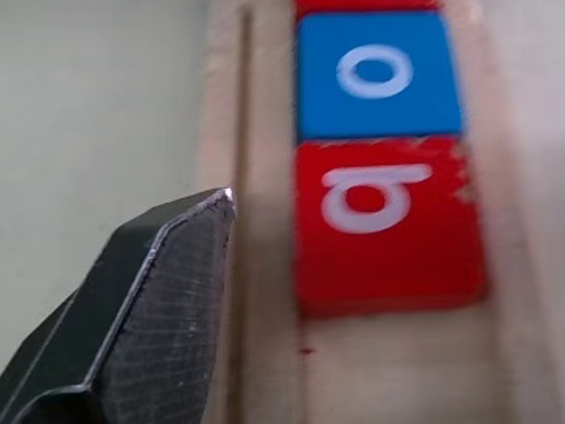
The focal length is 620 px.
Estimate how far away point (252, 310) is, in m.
0.105
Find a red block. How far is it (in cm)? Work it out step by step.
Location: (386, 212)
Opposite edges: (297, 230), (477, 222)
Size in the image = sqrt((477 - 297)^2 + (230 - 222)^2) = 180 px
Actual size: about 3.1 cm
Depth = focal length * actual size / size in the image = 620 * 3.1 / 180 = 10.7 cm
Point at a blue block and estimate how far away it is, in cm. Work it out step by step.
Location: (375, 69)
Opposite edges: (297, 77), (452, 72)
Size in the image = sqrt((452 - 297)^2 + (77 - 72)^2) = 155 px
Actual size: about 3.2 cm
Depth = focal length * actual size / size in the image = 620 * 3.2 / 155 = 12.8 cm
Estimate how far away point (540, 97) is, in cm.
13.4
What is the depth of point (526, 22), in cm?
14.5
